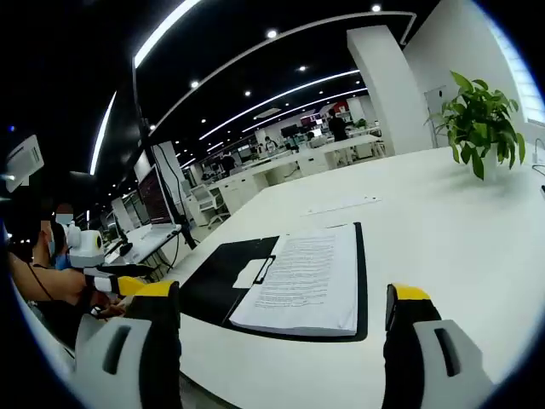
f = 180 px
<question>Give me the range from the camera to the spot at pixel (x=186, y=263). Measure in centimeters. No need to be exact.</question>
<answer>~43 centimeters</answer>
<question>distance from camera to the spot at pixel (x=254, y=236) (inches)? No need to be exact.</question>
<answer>~19 inches</answer>
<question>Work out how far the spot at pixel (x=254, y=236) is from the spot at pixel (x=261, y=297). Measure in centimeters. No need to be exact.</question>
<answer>~23 centimeters</answer>
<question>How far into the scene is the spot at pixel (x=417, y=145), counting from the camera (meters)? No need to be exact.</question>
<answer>~1.81 meters</answer>
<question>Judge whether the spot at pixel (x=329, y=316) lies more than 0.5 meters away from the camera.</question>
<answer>no</answer>
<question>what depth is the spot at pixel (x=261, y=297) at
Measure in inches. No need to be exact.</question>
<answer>~11 inches</answer>
